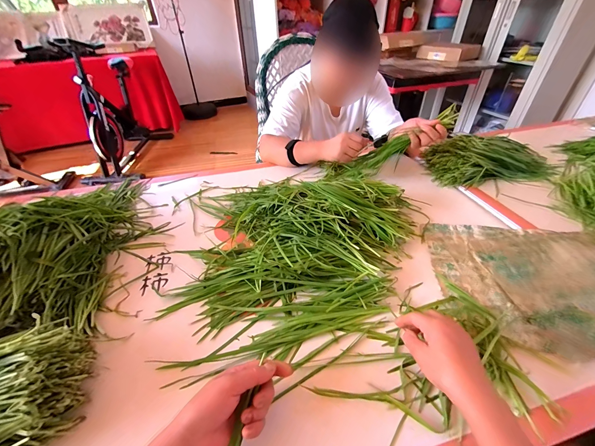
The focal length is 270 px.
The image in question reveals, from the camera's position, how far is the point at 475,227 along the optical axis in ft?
1.895

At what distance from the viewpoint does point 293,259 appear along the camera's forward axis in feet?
1.598

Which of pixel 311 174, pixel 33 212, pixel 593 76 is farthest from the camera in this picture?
pixel 593 76

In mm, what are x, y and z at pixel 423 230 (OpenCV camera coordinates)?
(273, 15, 580)

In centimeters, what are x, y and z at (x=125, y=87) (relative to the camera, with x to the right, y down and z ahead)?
(-147.6, -116.0, 229.2)

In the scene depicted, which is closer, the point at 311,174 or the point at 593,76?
the point at 311,174

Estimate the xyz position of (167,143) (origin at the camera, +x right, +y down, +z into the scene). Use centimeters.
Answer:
(-126.0, -77.5, 259.6)

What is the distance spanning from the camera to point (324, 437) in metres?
0.321

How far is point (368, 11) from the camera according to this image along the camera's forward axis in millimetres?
720

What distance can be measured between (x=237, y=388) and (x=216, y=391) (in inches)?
0.89

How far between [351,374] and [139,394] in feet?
0.941

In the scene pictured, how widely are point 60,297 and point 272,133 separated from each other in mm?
656

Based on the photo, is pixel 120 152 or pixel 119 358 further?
pixel 120 152

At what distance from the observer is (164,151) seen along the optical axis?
8.389ft

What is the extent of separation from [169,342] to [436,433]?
381 mm

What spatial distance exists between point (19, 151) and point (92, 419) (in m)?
2.461

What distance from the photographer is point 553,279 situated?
46.3 cm

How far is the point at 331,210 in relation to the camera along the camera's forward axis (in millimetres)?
547

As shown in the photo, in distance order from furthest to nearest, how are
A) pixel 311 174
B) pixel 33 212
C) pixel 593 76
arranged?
1. pixel 593 76
2. pixel 311 174
3. pixel 33 212

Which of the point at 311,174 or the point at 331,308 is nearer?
the point at 331,308

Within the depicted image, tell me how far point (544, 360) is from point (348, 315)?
276 mm

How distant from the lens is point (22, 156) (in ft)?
6.604

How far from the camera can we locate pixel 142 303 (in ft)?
1.516
